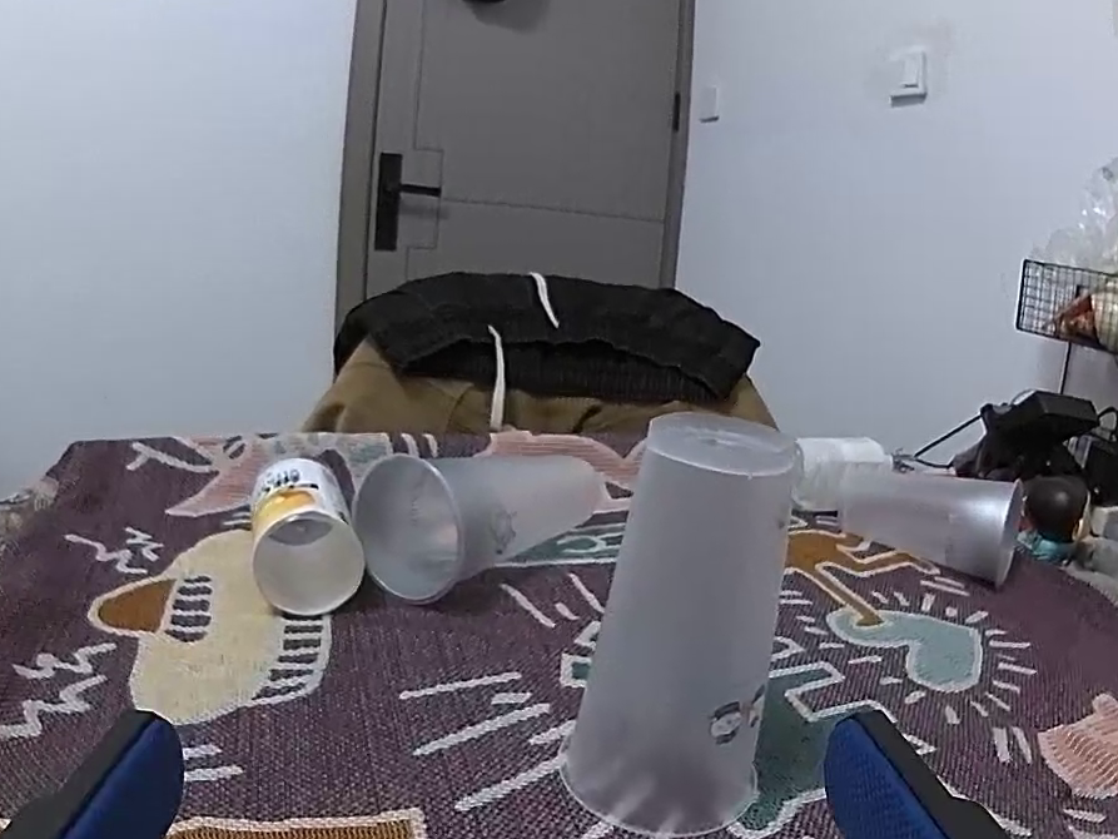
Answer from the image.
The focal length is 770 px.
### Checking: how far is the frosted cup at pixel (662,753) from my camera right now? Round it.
27 cm

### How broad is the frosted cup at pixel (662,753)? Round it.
6 cm

